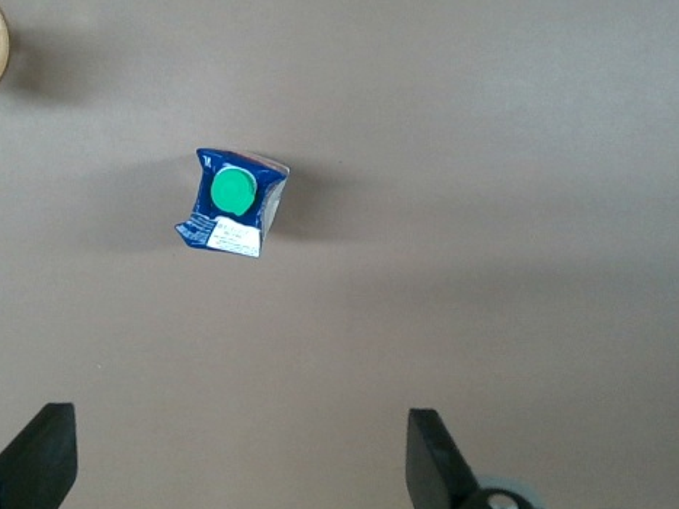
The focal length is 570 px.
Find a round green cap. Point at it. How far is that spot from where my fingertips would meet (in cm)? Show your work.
Where the fingertips would meet: pixel (242, 440), depth ≈ 16.4 cm
Round green cap: pixel (233, 183), depth ≈ 40.8 cm
Ahead = object depth − fingertip depth = 40.8 − 16.4 = 24.4 cm
Right of the fingertips ≈ -2.2 cm
Down from the fingertips ≈ -9.4 cm
Total distance = √(ahead² + right² + down²) = √(24.4² + (-2.2)² + (-9.4)²) = 26.2 cm
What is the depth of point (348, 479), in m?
0.655
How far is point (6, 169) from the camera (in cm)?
61.1
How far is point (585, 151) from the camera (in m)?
0.601
